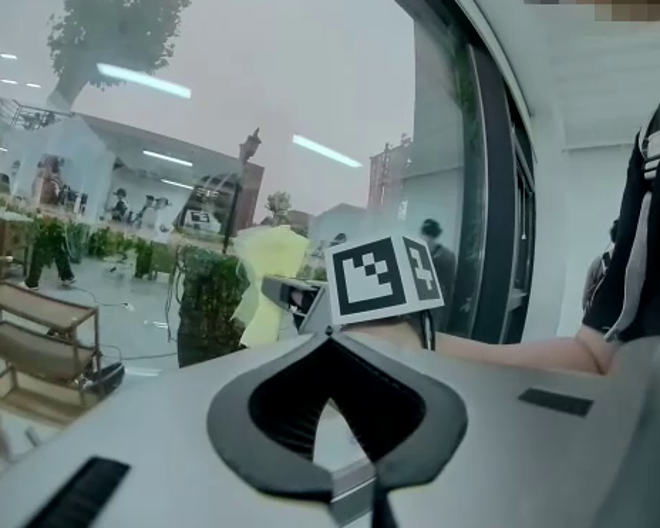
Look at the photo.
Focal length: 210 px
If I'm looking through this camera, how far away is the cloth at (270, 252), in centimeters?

Approximately 26.0 centimeters.

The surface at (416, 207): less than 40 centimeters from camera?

No

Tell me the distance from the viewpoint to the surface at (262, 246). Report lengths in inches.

I'd say 10.1 inches.

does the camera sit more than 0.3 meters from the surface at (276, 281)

No

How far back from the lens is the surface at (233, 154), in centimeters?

Roughly 41.8 centimeters from the viewpoint.

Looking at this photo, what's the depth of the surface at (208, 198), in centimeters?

40.9 centimeters, roughly.

